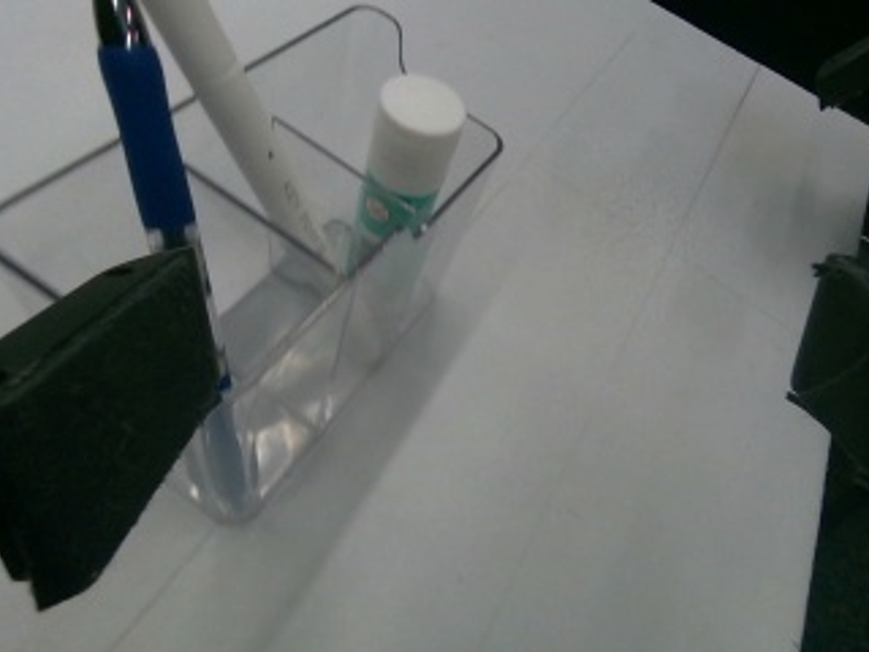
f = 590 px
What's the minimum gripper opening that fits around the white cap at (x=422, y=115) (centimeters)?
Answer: Best guess: 2.3 centimeters.
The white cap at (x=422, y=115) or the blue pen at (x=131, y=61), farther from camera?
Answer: The white cap is the farther one.
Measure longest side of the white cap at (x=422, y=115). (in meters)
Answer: It's 0.034 meters long.
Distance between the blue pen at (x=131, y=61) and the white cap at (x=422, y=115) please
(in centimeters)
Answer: Close to 7.5 centimeters.
